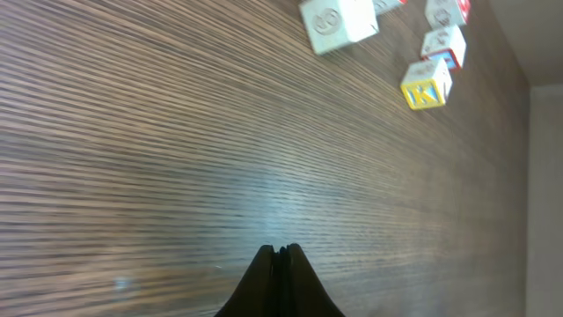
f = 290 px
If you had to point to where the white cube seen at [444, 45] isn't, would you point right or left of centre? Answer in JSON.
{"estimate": "left"}
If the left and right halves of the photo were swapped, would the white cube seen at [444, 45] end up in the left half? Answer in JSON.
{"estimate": "yes"}
